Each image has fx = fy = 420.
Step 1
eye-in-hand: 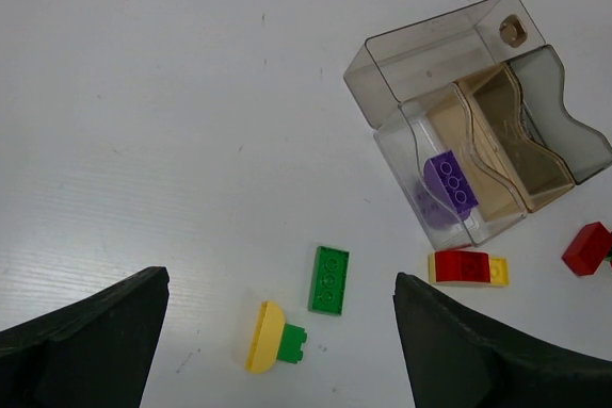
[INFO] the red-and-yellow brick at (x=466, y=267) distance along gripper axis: 165 mm.
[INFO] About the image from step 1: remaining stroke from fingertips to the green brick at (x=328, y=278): 145 mm.
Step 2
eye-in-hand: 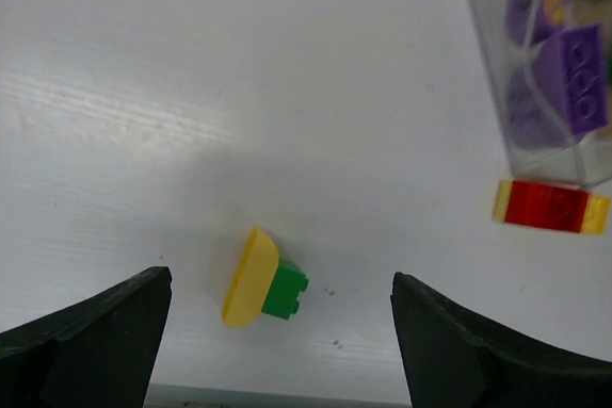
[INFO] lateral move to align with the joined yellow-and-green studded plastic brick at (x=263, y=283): 14 mm to the left.
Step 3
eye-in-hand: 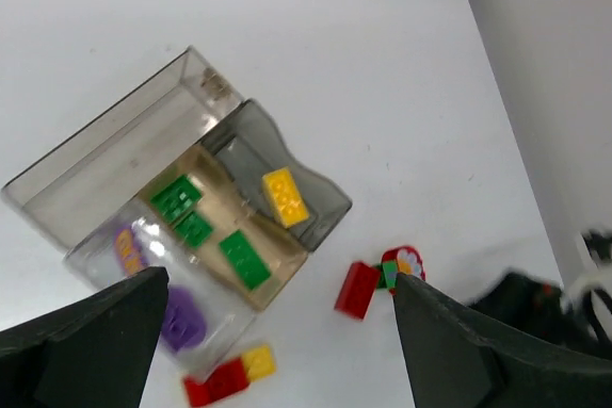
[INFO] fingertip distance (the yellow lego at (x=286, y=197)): 330 mm.
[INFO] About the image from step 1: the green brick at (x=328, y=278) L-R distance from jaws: 37 mm to the right.
